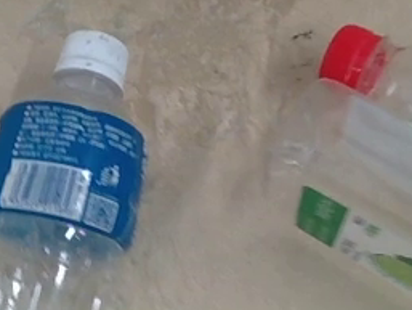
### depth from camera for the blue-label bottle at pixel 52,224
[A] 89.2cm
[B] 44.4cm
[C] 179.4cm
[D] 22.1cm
D

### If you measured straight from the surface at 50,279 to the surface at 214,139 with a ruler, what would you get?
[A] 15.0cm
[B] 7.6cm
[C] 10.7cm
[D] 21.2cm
C

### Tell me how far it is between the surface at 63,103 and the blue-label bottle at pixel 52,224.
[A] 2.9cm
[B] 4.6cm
B

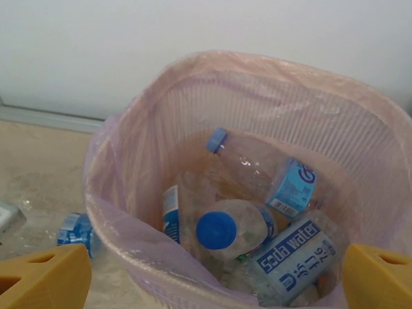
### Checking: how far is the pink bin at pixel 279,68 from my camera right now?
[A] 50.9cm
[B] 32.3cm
B

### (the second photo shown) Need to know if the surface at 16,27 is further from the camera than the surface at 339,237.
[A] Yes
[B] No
A

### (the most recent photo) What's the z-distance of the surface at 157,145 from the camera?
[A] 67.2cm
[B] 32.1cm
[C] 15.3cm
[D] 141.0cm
B

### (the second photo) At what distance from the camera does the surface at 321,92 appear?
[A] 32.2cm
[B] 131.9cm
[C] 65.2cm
A

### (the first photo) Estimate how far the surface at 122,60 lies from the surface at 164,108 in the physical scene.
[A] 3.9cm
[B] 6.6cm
A

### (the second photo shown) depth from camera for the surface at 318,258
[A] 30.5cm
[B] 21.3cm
A

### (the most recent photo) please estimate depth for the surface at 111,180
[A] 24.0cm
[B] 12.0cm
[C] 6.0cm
A

